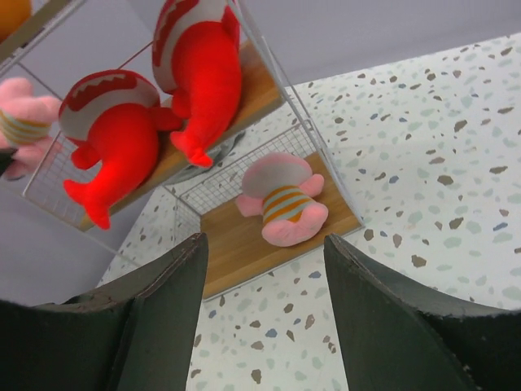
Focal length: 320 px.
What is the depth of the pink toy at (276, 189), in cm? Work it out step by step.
True size: about 15.2 cm
Opposite edges: (253, 164), (317, 233)
Apparent size = sqrt((317 - 253)^2 + (233 - 164)^2) = 94 px
Distance from the camera = focal length * true size / apparent size = 320 * 15.2 / 94 = 51.7 cm
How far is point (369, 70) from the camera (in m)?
0.673
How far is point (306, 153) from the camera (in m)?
0.618
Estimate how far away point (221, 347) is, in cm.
48.0
